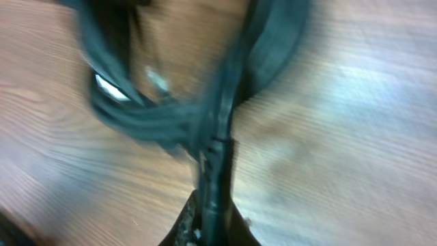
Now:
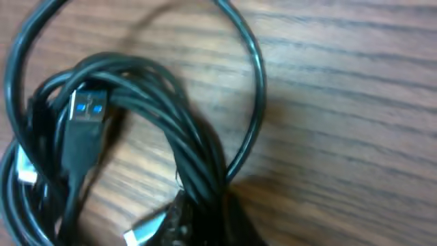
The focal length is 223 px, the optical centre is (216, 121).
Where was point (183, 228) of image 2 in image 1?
on the gripper
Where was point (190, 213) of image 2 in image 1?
on the gripper
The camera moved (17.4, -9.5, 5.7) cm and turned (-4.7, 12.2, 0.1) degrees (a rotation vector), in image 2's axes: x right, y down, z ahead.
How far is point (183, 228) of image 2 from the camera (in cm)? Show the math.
Same point in image 1: it moves with the camera, so can't triangulate
Depth: about 6.3 cm
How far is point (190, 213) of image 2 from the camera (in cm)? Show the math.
Same point in image 1: it moves with the camera, so can't triangulate
Depth: about 7.4 cm
